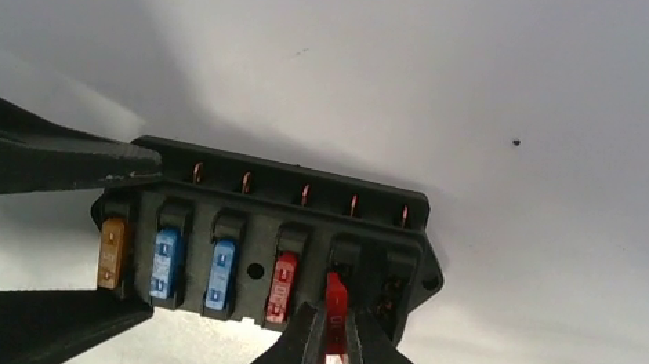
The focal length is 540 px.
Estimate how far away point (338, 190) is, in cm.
16.3
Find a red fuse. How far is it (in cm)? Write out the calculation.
Pixel: (337, 306)
Endpoints: (336, 272), (336, 353)
Size in the image = 353 - 272 = 81 px
Actual size ≈ 2.3 cm
Distance = focal length · actual size / size in the image = 540 · 2.3 / 81 = 15.3 cm
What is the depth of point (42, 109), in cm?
16.9
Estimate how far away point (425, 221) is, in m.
0.17
